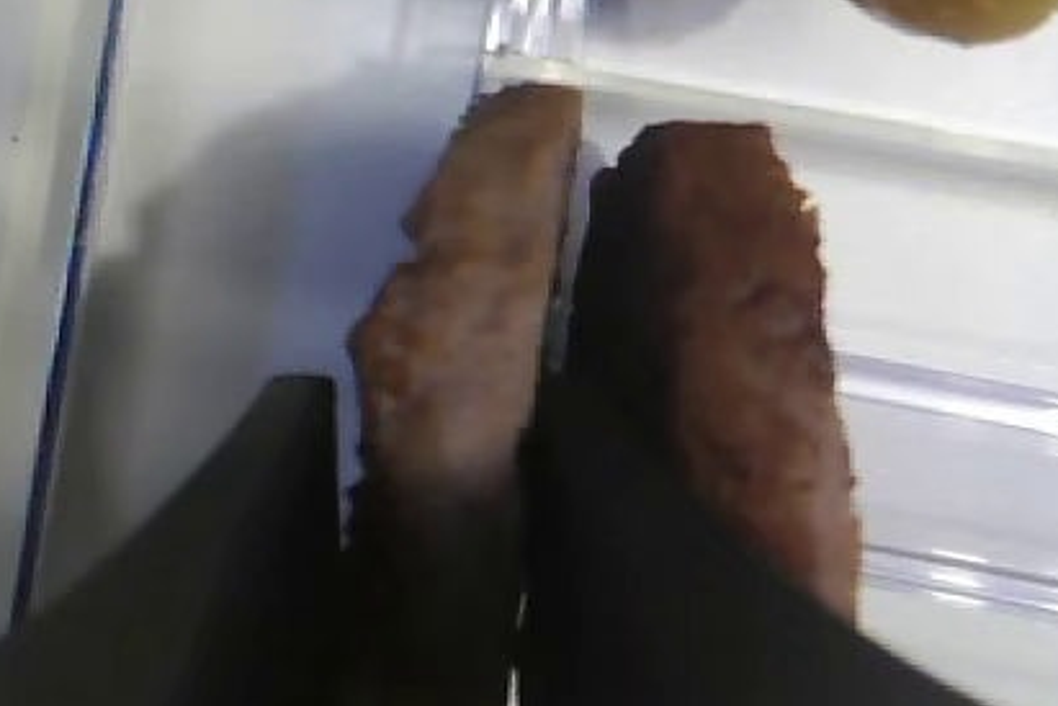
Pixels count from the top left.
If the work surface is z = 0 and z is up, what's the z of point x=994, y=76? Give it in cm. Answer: approximately 0.0 cm
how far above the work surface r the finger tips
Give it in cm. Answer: approximately 7.7 cm
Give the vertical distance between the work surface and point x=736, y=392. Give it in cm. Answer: approximately 8.4 cm
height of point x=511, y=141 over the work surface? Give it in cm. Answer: approximately 7.3 cm
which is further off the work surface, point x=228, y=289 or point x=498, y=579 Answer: point x=498, y=579
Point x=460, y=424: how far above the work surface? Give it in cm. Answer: approximately 9.3 cm
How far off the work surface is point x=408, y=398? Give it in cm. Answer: approximately 9.3 cm
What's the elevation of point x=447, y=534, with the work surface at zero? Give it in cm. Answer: approximately 9.5 cm
